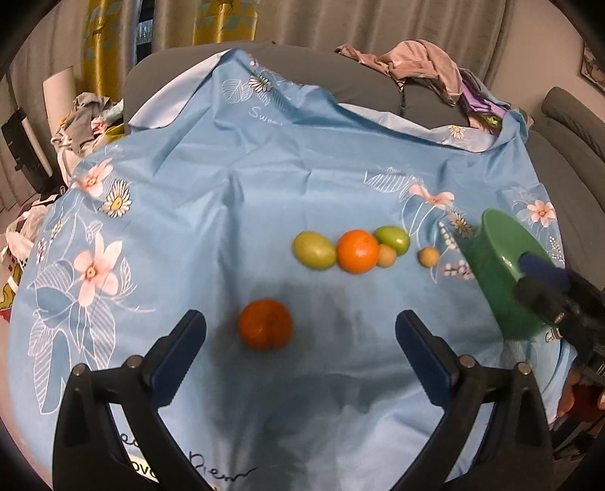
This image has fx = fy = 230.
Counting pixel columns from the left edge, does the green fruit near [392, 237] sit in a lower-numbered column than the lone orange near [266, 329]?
no

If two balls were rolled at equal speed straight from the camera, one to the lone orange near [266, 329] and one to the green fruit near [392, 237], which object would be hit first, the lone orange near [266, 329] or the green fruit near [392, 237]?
the lone orange

